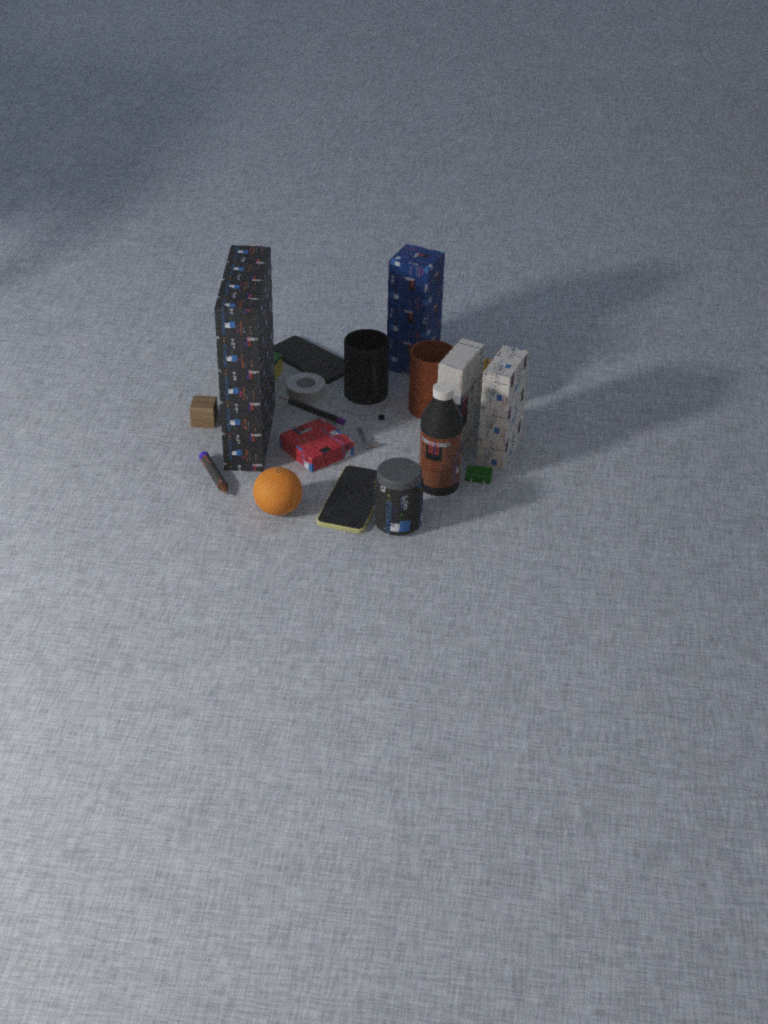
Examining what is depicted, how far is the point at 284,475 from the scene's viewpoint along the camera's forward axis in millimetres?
2028

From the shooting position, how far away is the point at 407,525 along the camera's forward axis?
2011 millimetres

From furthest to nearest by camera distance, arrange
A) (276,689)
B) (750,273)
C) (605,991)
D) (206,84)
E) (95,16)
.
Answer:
1. (95,16)
2. (206,84)
3. (750,273)
4. (276,689)
5. (605,991)

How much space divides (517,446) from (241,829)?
33.63 inches

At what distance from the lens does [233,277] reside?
2.049m

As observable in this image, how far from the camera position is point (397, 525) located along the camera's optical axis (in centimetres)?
200.8

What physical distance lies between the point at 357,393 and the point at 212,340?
322 mm

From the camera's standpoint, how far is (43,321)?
249.6 cm

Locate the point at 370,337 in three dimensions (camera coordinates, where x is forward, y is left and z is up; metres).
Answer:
(2.304, 0.022, 0.285)

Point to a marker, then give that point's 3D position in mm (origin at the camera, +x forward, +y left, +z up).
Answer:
(214, 472), at (2116, 254, 59)

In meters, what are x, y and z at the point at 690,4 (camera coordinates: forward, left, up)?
(3.998, -0.867, 1.436)

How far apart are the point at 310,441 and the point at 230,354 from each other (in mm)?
215

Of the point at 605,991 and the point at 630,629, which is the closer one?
the point at 605,991

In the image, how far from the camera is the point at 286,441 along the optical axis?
7.130 feet

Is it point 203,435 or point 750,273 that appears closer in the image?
point 203,435

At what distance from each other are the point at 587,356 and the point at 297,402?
20.56 inches

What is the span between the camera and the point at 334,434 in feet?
7.165

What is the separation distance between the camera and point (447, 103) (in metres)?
3.361
